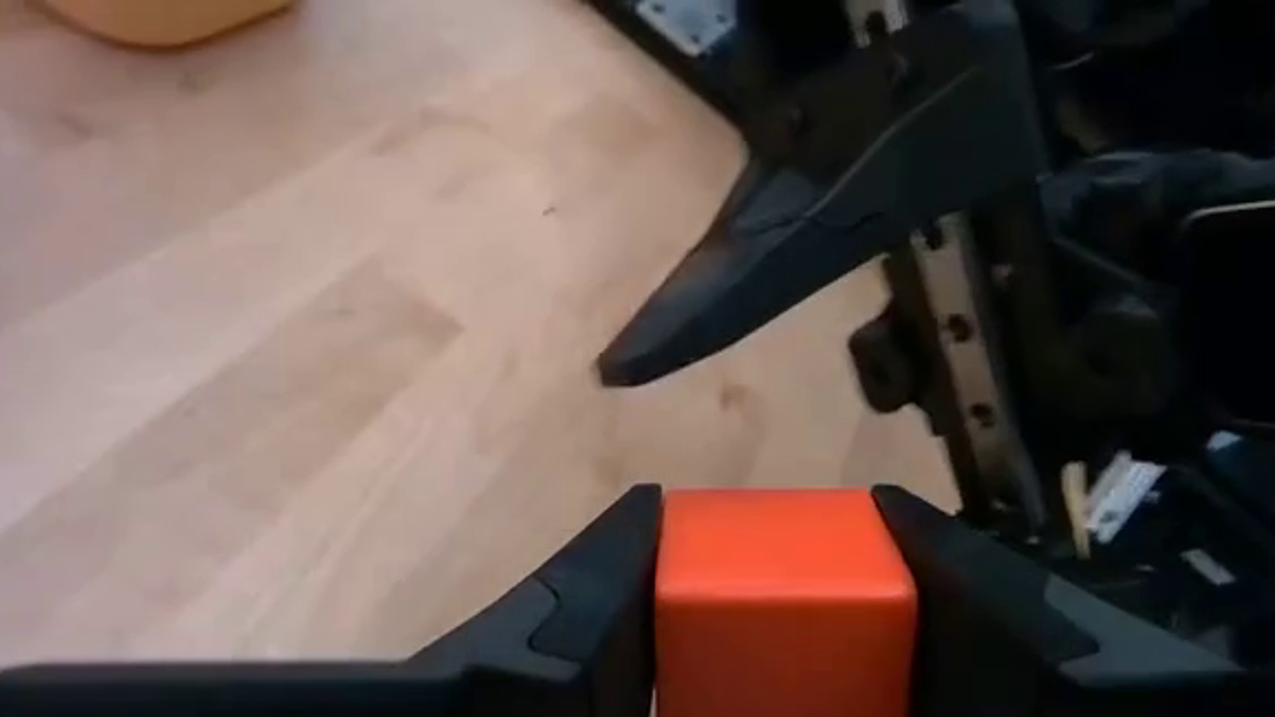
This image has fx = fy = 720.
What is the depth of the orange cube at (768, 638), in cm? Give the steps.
True span ≈ 2.9 cm
Endpoints: (656, 638), (914, 638)
Span in pixels = 914 - 656 = 258 px
Depth = focal length × true span / span in pixels = 720 × 2.9 / 258 = 8.1 cm
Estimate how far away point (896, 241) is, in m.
0.118
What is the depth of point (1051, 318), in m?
0.144
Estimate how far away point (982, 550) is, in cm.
8.0
